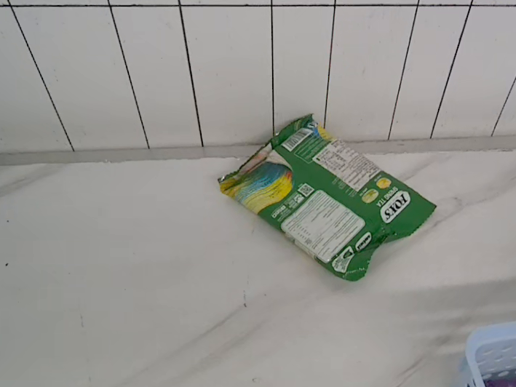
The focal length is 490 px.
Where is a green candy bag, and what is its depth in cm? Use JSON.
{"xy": [308, 183], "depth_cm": 47.6}
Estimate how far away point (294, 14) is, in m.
0.436
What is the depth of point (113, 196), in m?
0.476
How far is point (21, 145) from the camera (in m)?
0.503
